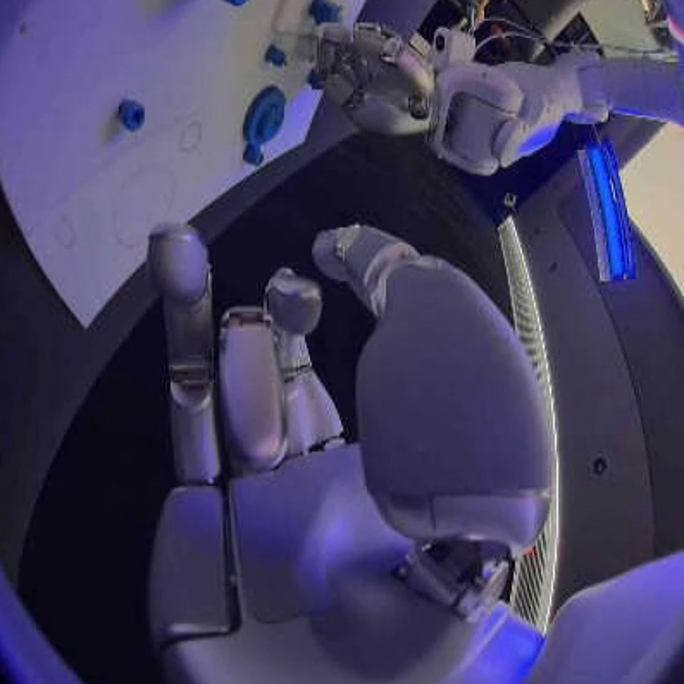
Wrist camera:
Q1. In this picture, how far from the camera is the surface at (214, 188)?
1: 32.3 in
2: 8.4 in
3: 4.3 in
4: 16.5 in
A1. 2

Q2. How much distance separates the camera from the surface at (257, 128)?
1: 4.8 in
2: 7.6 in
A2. 2

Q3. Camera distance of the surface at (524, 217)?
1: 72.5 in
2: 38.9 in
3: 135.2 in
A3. 1

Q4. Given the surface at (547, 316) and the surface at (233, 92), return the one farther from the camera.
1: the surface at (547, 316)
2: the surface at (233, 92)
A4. 1

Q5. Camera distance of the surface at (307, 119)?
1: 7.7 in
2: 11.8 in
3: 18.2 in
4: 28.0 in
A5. 2

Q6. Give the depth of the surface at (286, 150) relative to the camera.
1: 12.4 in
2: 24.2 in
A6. 1

